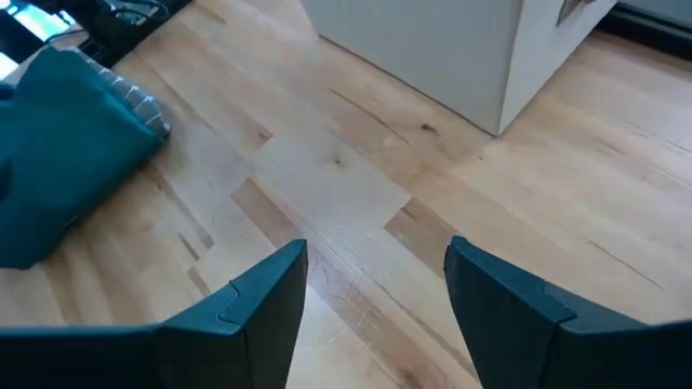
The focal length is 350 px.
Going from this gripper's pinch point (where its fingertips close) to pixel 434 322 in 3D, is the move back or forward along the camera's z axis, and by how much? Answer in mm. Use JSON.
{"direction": "forward", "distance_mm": 186}

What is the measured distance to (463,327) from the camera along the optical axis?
3.57 inches

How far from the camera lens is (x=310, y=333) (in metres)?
0.315

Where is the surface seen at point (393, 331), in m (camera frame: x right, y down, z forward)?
(0.040, 0.117, 0.300)

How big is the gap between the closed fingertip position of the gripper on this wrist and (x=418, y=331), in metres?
0.216

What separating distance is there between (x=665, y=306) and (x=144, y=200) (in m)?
0.523

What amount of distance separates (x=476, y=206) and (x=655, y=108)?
0.193 meters

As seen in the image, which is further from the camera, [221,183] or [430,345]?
[221,183]

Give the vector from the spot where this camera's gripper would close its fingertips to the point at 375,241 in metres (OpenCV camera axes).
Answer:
(0.018, 0.026, 0.228)

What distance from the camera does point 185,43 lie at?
0.544m

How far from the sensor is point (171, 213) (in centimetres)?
41.0

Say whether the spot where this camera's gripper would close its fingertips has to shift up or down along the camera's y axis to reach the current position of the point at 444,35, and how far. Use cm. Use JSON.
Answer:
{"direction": "up", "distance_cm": 15.0}

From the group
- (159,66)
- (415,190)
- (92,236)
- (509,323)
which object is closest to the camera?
(509,323)

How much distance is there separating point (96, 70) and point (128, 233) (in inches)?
7.99

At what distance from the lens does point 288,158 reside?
40.3 cm

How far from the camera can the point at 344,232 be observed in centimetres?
34.9

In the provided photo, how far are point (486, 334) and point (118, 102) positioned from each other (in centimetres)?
48.1

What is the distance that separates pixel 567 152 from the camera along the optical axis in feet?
1.077

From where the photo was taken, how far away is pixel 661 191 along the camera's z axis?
295 mm

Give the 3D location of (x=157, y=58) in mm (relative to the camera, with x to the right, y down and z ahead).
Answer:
(-297, -215, 544)

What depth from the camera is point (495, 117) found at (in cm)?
32.2

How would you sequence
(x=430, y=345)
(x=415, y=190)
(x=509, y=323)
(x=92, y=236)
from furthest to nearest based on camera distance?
(x=92, y=236) > (x=415, y=190) > (x=430, y=345) > (x=509, y=323)

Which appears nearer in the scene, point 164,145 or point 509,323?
point 509,323

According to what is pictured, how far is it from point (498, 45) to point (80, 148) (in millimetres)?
455

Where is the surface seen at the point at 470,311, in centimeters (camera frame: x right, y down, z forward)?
(3.1, 2.9, 8.7)

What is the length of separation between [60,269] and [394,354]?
0.405 m

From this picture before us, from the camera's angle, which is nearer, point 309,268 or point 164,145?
point 309,268
